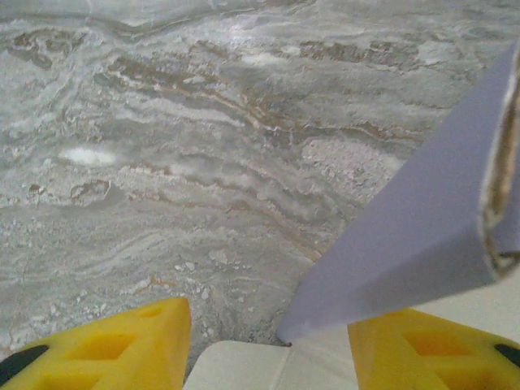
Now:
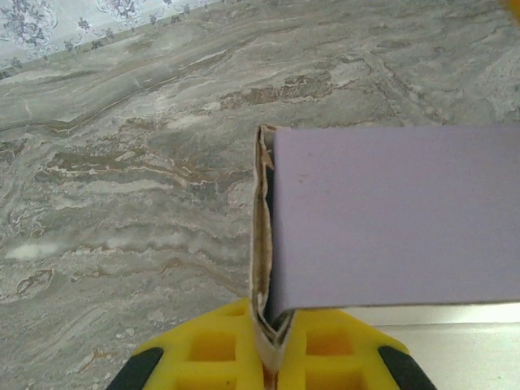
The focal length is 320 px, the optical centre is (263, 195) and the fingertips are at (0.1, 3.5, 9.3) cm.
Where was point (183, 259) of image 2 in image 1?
[250, 204]
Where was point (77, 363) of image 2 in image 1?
[132, 285]
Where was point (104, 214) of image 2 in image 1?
[168, 136]
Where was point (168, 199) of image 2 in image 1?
[238, 137]
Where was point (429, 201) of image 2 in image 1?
out of view
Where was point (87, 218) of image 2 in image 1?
[149, 136]
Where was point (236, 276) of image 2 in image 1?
[305, 235]
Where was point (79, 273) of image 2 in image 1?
[137, 192]
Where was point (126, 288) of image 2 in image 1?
[188, 220]
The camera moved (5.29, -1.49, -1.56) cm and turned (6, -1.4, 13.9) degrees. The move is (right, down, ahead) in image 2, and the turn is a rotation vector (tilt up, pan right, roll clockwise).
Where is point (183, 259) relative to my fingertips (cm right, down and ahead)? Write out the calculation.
Match in image 1: (250, 204)
Lens distortion: small
With the camera's turn undone = (250, 204) rotated by (-6, 1.4, -13.9) degrees = (264, 239)
Disparity in x = 264 - 183 = 81 px
Pixels from centre = 264 - 263 = 1 px
Depth = (focal length × move right - pixels from centre × move ahead) / disparity = (320 × 5.29 - 1 × (-1.56)) / 81 = (1692.8 - (-1.56)) / 81 = 1694.36 / 81 = 20.9 cm
Right of the camera = (x - centre x) × depth / focal length = (183 - 263) × 20.9 / 320 = -5.2 cm
Down from the camera = (y - centre y) × depth / focal length = (259 - 195) × 20.9 / 320 = 4.2 cm
From the fingertips = (right, down, depth) - fingertips = (-5.2, 4.2, 20.9) - (0.1, 3.5, 9.3) = (-5.3, 0.7, 11.6) cm
If I closed now, would that point be between the fingertips? no
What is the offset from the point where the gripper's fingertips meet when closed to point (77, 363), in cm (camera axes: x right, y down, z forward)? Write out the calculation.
Match in image 1: (132, 285)
Lens distortion: small
With the camera's turn undone = (132, 285) rotated by (-6, 1.4, -13.9) degrees = (166, 350)
Disparity in x = 166 - 77 = 89 px
Pixels from centre = 166 - 263 = -97 px
Depth = (focal length × move right - pixels from centre × move ahead) / disparity = (320 × 5.29 - (-97) × (-1.56)) / 89 = (1692.8 - 151.32) / 89 = 1541.48 / 89 = 17.3 cm
Right of the camera ≈ -10.2 cm
Down from the camera ≈ 9.2 cm
From the fingertips = (right, down, depth) - fingertips = (-10.2, 9.2, 17.3) - (0.1, 3.5, 9.3) = (-10.3, 5.7, 8.0) cm
If I closed now, would that point be between the fingertips? no
